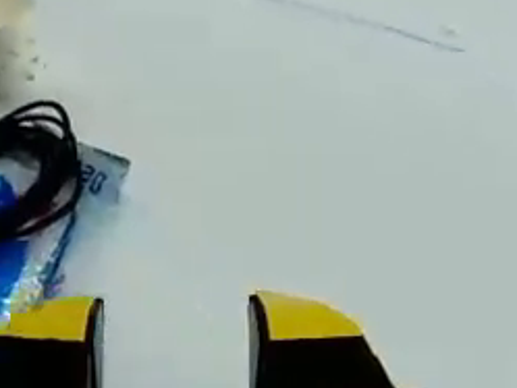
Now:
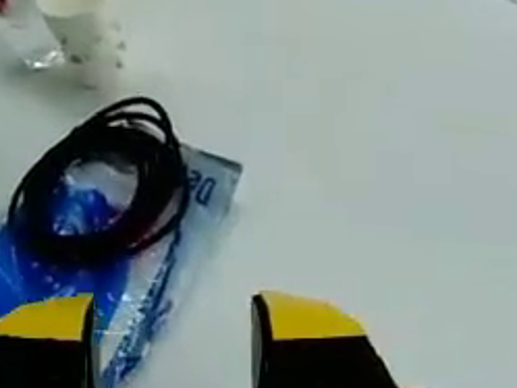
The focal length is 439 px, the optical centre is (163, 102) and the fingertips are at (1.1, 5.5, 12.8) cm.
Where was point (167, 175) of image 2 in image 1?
[63, 167]
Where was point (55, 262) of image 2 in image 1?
out of view
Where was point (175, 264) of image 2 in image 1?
[69, 243]
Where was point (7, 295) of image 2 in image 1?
out of view
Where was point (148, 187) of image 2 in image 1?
[47, 177]
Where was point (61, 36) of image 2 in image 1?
out of view
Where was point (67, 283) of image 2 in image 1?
out of view
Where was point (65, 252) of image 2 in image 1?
out of view
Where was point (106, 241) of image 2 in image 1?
[9, 221]
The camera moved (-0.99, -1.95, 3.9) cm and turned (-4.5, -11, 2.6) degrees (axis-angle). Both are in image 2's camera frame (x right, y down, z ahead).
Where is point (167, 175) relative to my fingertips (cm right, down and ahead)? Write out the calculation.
In image 1: (63, 167)
Lens distortion: small
With the camera's turn undone = (63, 167) rotated by (4.5, 11, -2.6) degrees = (152, 133)
Shift in y = 133 − 175 = -42 px
Pixels from centre = 133 − 102 = 31 px
Depth = (focal length × move down − pixels from centre × move ahead) ÷ shift = (439 × (-1.95) − 31 × 3.9) ÷ (-42) = (-856.05 − 120.9) ÷ (-42) = -976.95 ÷ (-42) = 23.3 cm
Right of the camera = (x − centre x) × depth ÷ focal length = (167 − 163) × 23.3 ÷ 439 = 0.2 cm
Down from the camera = (y − centre y) × depth ÷ focal length = (175 − 102) × 23.3 ÷ 439 = 3.9 cm
Offset = (right, down, depth) − fingertips = (0.2, 3.9, 23.3) − (1.1, 5.5, 12.8) = (-0.9, -1.6, 10.5) cm
Between the fingers? no
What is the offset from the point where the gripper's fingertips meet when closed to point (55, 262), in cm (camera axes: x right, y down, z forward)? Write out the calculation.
In image 1: out of view, so can't triangulate
Estimated depth ≈ 21.9 cm
Right of the camera ≈ -5.8 cm
Down from the camera ≈ 8.6 cm
Offset = (right, down, depth) − fingertips = (-5.8, 8.6, 21.9) − (1.1, 5.5, 12.8) = (-6.9, 3.1, 9.1) cm
Between the fingers? no
